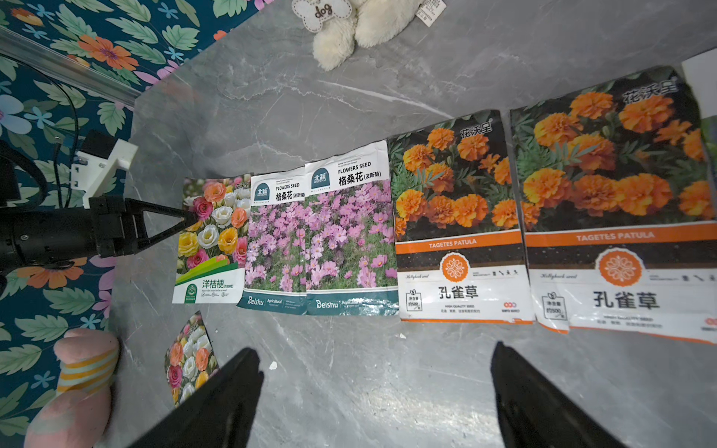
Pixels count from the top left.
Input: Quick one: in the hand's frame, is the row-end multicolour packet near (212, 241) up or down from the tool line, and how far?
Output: down: 117 millimetres
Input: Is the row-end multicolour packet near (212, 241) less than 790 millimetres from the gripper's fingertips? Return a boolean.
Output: true
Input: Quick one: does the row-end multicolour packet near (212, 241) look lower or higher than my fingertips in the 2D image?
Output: higher
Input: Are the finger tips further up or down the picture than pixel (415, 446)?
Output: up
